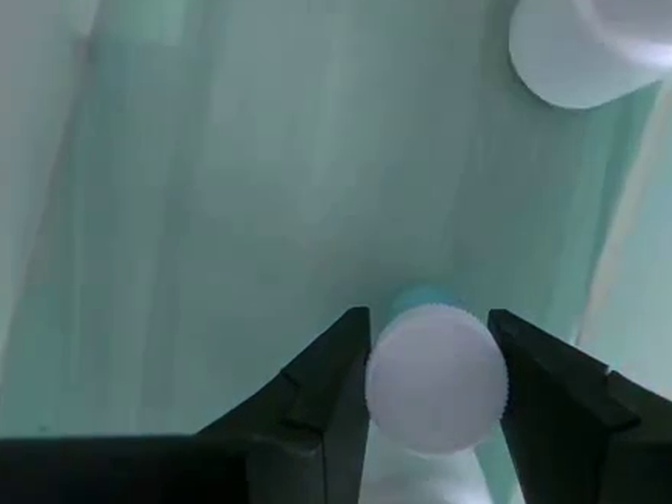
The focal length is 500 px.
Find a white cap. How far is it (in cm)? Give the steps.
Location: (435, 369)
Edges: (436, 305), (436, 454)
Size in pixels = 454 - 305 = 149 px
Physical size ~ 2.6 cm
Depth = focal length * physical size / size in pixels = 500 * 2.6 / 149 = 8.7 cm
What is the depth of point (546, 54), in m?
0.123
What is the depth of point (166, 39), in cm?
14.4
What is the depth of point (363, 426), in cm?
8.9
